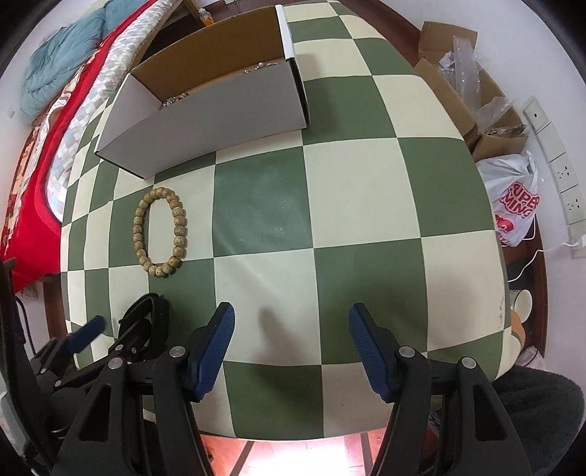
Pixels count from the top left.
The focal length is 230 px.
**In three-dimensional space, how far apart are pixel column 252, row 118 and pixel column 108, row 287 (m)? A rough figure will do. Reply in plain English.**
That's roughly 0.23 metres.

**is pixel column 108, row 287 closer than 0.08 metres to the camera
Write 1 for yes and 0 for no.**
0

**Looking at this photo, what's the depth of pixel column 383, row 71 (m)? A rough figure will do. Reply in plain English.**
Pixel column 383, row 71 sits about 0.16 metres away.

**Checking: how far is pixel column 216, row 219 from pixel column 205, row 413 (m)? A rough figure will do. Reply in plain English.**
Around 0.17 metres.

**Say the depth of pixel column 177, row 335. Measure in m. A rough figure will do. Reply in plain English.**
About 0.17 metres.

